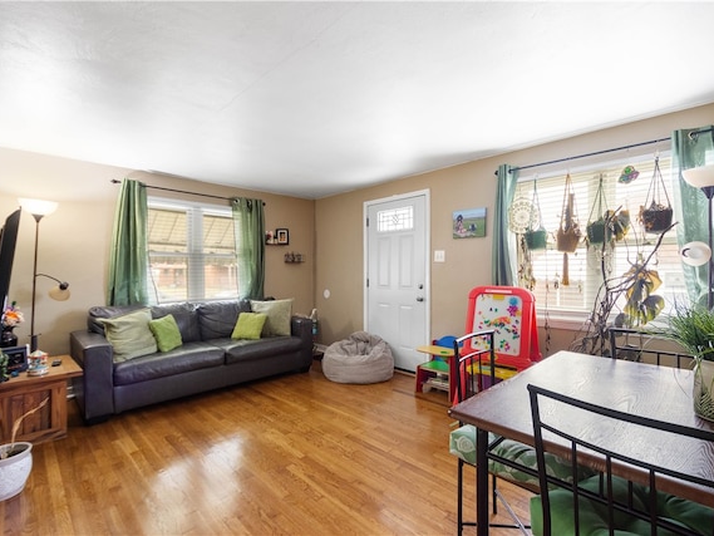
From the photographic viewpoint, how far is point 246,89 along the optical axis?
6.96ft

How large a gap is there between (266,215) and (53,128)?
7.89ft

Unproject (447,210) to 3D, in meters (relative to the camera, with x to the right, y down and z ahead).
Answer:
(0.97, -0.62, 3.72)

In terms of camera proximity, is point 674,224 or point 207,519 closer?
point 207,519

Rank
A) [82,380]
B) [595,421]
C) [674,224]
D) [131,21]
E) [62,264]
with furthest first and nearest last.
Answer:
[62,264]
[82,380]
[674,224]
[131,21]
[595,421]

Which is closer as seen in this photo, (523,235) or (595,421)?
(595,421)

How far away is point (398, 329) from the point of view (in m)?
4.24

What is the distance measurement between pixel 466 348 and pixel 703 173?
192 centimetres

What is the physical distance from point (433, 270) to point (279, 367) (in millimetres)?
2019

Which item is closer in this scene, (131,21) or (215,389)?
(131,21)

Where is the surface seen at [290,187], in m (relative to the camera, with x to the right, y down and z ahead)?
(-0.87, -1.06, 4.62)

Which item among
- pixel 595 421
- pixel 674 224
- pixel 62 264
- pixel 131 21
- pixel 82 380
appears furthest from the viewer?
pixel 62 264

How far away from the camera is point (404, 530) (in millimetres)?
1642

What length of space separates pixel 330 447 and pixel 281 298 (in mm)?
2847

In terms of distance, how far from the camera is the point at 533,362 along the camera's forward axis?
9.22ft

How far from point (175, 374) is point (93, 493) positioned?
1.26m

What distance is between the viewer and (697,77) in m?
1.96

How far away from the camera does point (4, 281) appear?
1.76 m

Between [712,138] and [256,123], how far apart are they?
308cm

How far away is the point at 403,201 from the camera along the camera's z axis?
417 cm

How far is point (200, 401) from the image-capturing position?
3314 millimetres

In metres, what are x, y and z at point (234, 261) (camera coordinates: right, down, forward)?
(-1.60, -0.08, 4.58)

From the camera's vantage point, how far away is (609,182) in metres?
2.70
